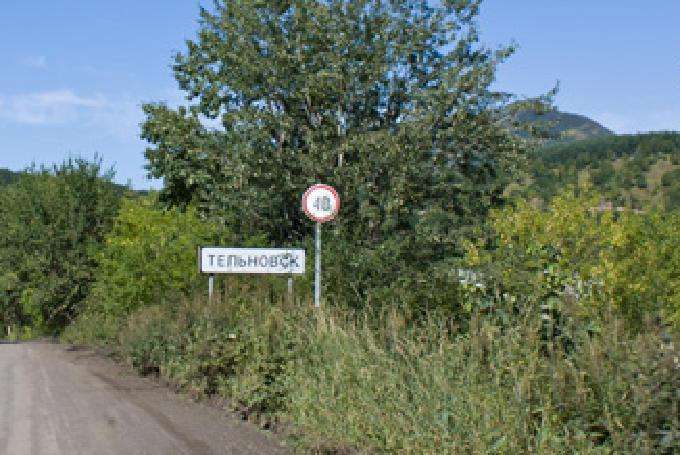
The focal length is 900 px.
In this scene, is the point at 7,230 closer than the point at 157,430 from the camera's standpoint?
No

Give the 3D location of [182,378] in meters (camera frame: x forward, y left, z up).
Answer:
(16.91, 2.96, -2.81)

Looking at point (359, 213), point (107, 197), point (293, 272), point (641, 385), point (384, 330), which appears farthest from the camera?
point (107, 197)

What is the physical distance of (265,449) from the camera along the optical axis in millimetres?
10401

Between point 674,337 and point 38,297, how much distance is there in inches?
1722

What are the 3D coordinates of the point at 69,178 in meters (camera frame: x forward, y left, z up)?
(45.80, 14.09, 2.52)

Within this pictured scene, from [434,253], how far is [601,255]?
6099 millimetres

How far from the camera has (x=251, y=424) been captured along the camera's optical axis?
12.5 m

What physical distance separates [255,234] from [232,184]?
55.4 inches

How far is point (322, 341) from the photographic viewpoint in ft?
39.5

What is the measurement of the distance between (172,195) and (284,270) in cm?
2182

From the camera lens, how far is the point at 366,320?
11762 millimetres

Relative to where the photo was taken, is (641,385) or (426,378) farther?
(426,378)

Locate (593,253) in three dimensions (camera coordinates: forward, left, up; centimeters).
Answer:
(1421, -373, -35)

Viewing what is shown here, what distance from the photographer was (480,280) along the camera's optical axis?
10.00 meters

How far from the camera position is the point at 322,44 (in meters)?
20.6

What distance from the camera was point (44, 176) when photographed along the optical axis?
48020 millimetres

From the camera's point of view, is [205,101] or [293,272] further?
[205,101]

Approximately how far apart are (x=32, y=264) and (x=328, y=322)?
3767cm

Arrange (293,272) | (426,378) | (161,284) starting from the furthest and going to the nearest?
(161,284)
(293,272)
(426,378)

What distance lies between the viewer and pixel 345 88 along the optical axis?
2035 centimetres

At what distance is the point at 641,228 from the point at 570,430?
16141 mm

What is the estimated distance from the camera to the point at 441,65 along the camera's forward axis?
21.8m
